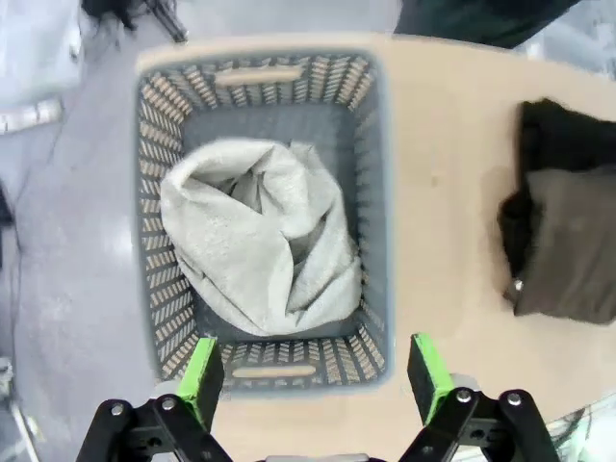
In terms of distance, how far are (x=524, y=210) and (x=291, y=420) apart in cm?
39.6

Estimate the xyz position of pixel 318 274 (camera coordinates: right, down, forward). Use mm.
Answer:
(11, 42, 351)

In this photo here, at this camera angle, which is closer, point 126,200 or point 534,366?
point 534,366

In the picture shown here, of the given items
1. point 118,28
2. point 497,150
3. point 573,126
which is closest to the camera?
point 573,126

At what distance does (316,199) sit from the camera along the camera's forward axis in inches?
13.81

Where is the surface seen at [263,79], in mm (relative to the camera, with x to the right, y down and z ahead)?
(-42, -148, 313)

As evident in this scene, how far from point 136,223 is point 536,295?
0.438m

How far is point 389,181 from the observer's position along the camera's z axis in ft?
0.906

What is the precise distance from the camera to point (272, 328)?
0.335 m

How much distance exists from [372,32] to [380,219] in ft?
4.039

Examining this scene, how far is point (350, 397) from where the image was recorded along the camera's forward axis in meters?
0.421

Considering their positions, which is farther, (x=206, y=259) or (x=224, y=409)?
(x=224, y=409)

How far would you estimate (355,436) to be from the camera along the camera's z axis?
424mm

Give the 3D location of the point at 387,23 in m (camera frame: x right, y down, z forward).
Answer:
(0.328, -0.853, 1.218)

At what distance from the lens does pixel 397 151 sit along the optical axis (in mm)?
401

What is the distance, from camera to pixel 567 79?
39.5 cm

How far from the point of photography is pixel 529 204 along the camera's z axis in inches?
13.68

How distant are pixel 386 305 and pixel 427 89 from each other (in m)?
0.277

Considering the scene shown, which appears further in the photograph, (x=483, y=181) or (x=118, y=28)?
(x=118, y=28)

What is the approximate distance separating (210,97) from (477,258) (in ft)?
1.233

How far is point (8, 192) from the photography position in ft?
4.075

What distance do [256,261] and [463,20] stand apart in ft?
2.049

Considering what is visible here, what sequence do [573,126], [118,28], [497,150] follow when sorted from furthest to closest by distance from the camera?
[118,28] > [497,150] > [573,126]
